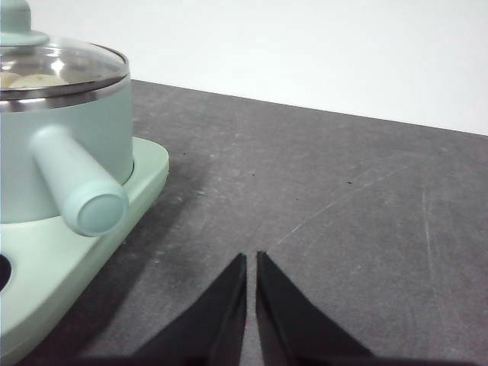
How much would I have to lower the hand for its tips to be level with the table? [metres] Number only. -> 0.131
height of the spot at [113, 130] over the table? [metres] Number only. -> 0.109
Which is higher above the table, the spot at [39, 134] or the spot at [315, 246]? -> spot at [39, 134]
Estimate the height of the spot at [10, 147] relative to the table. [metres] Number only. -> 0.114
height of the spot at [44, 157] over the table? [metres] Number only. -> 0.115
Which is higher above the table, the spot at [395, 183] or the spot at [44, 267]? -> spot at [44, 267]
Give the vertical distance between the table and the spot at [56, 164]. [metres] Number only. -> 0.119
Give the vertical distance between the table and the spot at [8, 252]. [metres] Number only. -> 0.057
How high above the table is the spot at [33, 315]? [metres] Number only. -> 0.054
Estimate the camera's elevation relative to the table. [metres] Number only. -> 0.219
